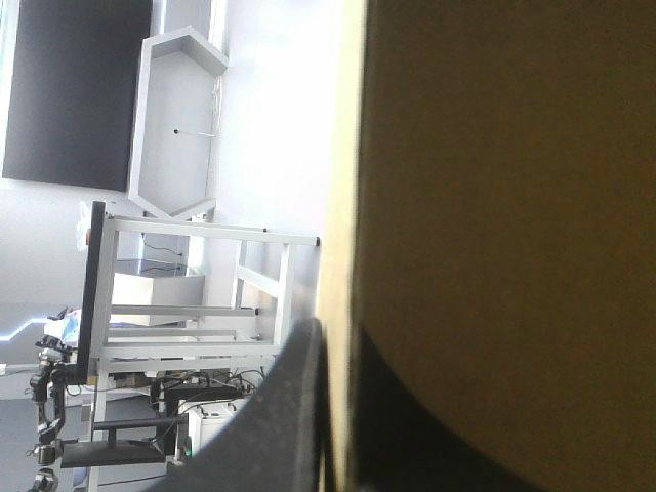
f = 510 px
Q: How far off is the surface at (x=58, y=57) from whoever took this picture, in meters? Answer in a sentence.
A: The camera sees the surface at (x=58, y=57) at a depth of 3.20 m.
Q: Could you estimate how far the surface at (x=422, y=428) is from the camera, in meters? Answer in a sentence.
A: The range from the camera to the surface at (x=422, y=428) is 0.07 m.
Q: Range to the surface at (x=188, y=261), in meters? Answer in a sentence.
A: The distance from the camera to the surface at (x=188, y=261) is 3.77 m.
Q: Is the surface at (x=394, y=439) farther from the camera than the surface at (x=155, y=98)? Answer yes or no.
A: no
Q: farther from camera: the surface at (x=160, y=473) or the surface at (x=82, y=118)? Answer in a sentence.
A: Of the pair the surface at (x=160, y=473) and the surface at (x=82, y=118), the one farther out is the surface at (x=82, y=118).
